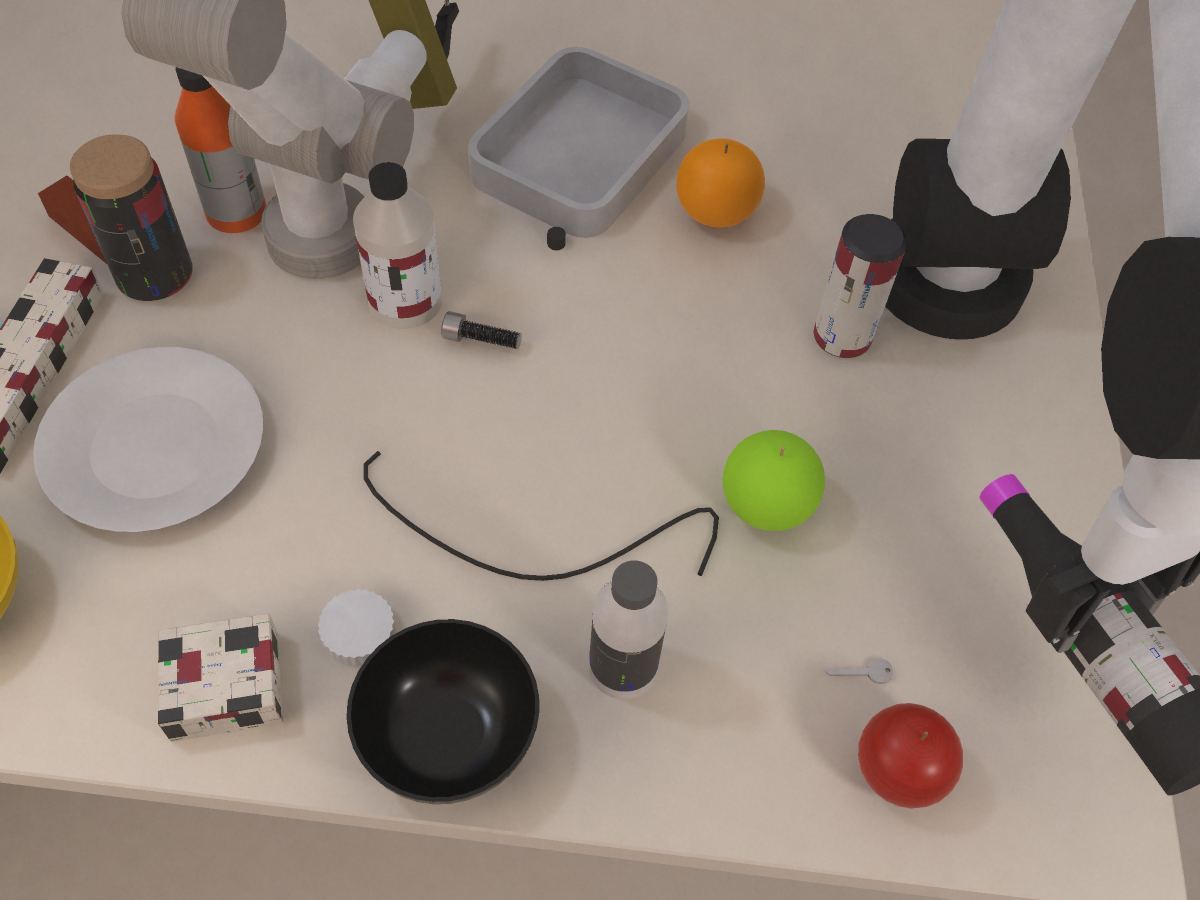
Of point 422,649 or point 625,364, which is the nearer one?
point 422,649

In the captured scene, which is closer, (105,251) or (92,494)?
(92,494)

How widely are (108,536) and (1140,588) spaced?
30.03 inches

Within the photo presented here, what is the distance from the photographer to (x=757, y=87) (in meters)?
1.289

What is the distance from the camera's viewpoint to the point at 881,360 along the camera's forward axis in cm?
109.6

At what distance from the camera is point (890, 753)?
0.835m

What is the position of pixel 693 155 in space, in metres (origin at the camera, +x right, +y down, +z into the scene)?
(0.086, -0.272, 1.133)

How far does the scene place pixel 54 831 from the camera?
1.616 m

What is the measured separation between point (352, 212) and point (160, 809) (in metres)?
0.938

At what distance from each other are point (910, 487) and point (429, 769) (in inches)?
17.85

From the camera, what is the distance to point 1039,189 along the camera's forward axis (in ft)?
3.322

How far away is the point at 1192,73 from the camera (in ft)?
2.028

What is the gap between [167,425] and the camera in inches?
40.30

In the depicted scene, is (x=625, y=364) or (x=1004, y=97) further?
(x=625, y=364)

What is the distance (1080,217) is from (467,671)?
2.464 ft

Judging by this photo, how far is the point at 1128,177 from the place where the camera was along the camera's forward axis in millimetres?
2370

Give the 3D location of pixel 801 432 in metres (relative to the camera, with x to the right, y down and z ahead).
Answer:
(0.172, -0.015, 1.050)
